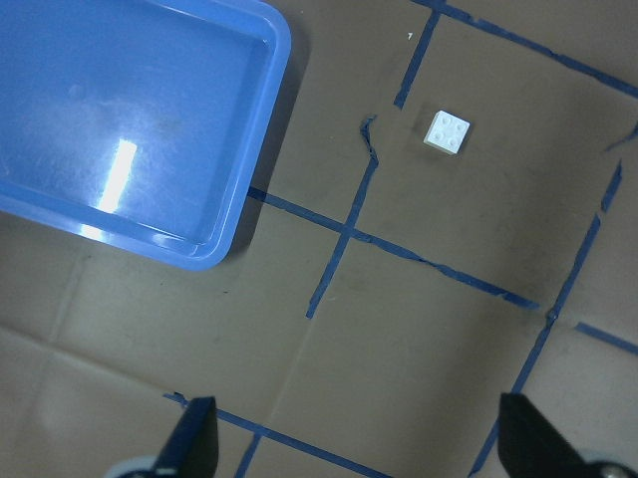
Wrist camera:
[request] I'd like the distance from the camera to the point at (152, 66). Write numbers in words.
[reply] Four hundred sixty-four millimetres.
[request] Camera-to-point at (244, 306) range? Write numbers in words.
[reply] Four hundred ninety-four millimetres.
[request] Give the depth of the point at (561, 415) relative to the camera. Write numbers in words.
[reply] Five hundred six millimetres.
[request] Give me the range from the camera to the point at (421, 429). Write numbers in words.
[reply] Five hundred nine millimetres.
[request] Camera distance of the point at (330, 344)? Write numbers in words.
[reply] Four hundred ninety-eight millimetres.
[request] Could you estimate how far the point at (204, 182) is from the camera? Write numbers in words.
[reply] Four hundred seventy-eight millimetres.
